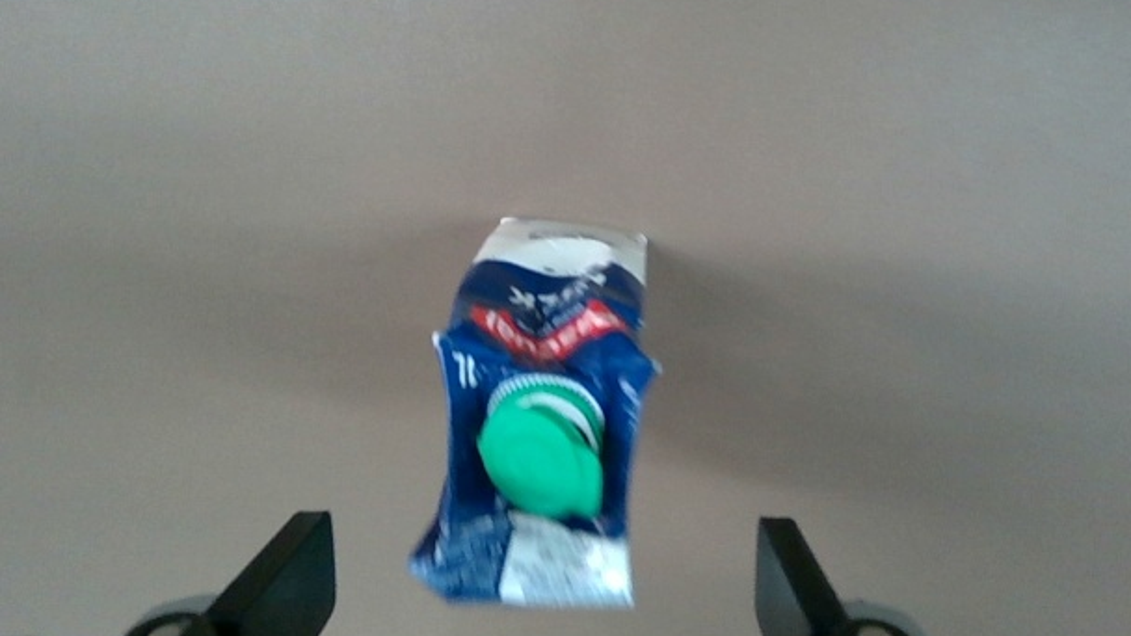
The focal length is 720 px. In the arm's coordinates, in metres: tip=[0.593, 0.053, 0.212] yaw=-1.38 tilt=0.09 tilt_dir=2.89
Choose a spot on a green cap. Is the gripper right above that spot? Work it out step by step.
Green cap: pixel (544, 428)
Going straight down, the gripper lands at: (559, 496)
Gap right in the image ~ -0.002 m
Gap up in the image ~ 0.019 m
Image right, in the arm's axes = (cos(yaw), sin(yaw)) = (cos(-1.38), sin(-1.38)) = (0.190, -0.982)
Image up, in the arm's axes = (-sin(yaw), cos(yaw)) = (0.982, 0.190)
Move = gap right * image right + gap up * image up = -0.002 * (0.190, -0.982) + 0.019 * (0.982, 0.190) = (0.018, 0.006) m
Target = tip + move = (0.593, 0.053) + (0.018, 0.006) = (0.611, 0.059) m
Length of the move = sqrt(0.018**2 + 0.006**2) = 0.019 m
Lined up (within 0.02 m)? 0.019 < 0.02, so yes
